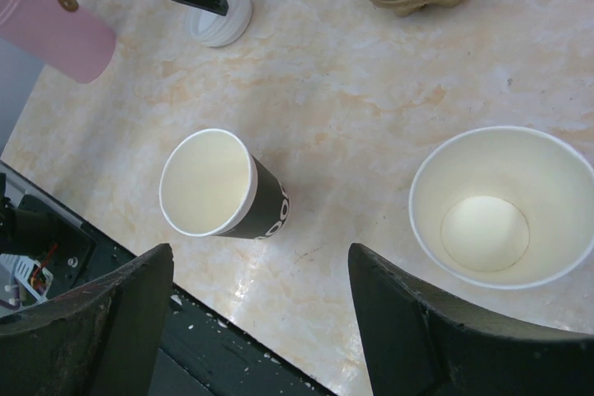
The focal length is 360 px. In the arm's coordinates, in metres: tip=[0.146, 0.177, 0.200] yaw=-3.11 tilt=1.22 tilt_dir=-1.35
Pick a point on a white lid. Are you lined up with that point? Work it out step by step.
White lid: at (214, 29)
Going straight down, the gripper lands at: (362, 282)
Gap right in the picture ≈ -0.147 m
Gap up in the picture ≈ 0.307 m
Picture right, in the arm's axes = (cos(yaw), sin(yaw)) = (cos(-3.11), sin(-3.11)) = (-1.000, -0.032)
Picture up, in the arm's axes = (-sin(yaw), cos(yaw)) = (0.032, -1.000)
Move = gap right × picture right + gap up × picture up = -0.147 × (-1.000, -0.032) + 0.307 × (0.032, -1.000) = (0.157, -0.302) m
Goal = tip + move = (0.146, 0.177) + (0.157, -0.302) = (0.303, -0.125) m
Length of the move = √(0.157² + (-0.302)²) = 0.340 m
Lined up (within 0.02 m)? 0.340 ≥ 0.02, so no
